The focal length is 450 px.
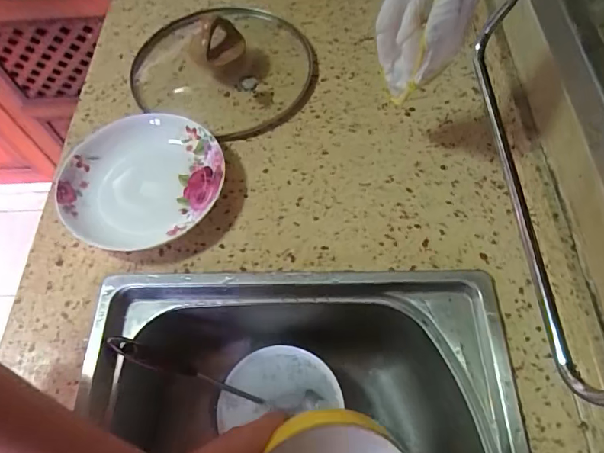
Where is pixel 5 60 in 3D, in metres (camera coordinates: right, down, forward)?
(-0.685, -0.384, 1.039)

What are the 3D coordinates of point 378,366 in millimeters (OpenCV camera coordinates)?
(108, 197, 633)

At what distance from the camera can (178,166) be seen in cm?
57.4

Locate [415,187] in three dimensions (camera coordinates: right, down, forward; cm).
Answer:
(13.9, -4.7, 55.2)

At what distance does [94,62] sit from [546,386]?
2.390 feet

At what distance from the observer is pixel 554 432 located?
1.376 feet

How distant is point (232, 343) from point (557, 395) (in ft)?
1.277

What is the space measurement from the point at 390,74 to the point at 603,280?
0.975 feet

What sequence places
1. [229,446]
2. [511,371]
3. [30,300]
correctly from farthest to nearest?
[30,300]
[511,371]
[229,446]

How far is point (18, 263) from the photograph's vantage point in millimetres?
1618

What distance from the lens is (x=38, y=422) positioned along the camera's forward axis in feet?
1.086

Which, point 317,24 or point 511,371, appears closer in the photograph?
point 511,371

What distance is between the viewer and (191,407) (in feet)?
2.285

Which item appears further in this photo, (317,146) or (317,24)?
(317,24)

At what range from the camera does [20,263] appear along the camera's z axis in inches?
63.84

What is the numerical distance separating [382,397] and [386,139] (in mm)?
352

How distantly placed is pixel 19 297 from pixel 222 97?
362 millimetres

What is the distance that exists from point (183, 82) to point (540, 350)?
1.924ft

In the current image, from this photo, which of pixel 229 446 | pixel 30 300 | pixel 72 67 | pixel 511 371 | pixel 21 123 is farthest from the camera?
pixel 21 123

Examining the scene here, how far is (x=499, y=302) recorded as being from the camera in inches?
18.91

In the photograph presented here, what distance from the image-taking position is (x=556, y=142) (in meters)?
0.505

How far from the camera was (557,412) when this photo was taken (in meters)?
0.431

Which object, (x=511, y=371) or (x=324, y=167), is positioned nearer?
(x=511, y=371)
